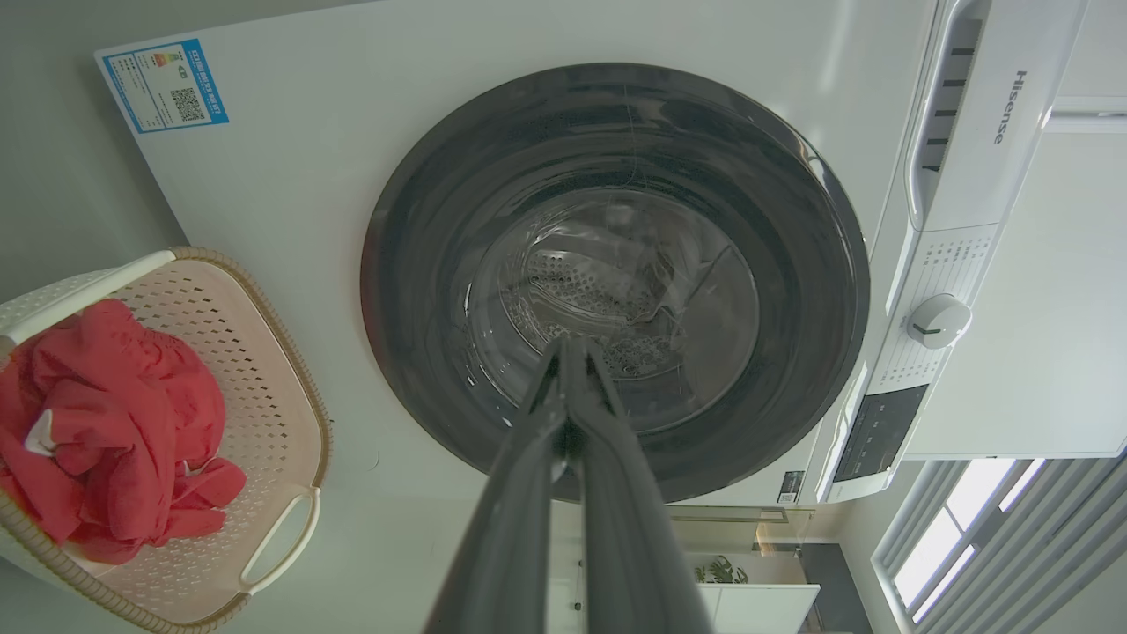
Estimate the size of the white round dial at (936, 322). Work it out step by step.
True span ≈ 5.6 cm
Opposite edges: (921, 343), (956, 298)
Apparent span = √((956 - 921)² + (343 - 298)²) = 57 px
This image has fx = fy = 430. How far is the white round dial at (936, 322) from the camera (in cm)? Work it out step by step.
Depth = focal length · true span / apparent span = 430 · 5.6 / 57 = 42.2 cm
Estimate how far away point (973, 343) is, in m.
0.500
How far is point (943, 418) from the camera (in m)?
0.552
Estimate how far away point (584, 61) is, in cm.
33.6
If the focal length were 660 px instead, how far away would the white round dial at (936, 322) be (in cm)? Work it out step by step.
Depth = focal length · true span / apparent span = 660 · 5.6 / 57 = 64.8 cm
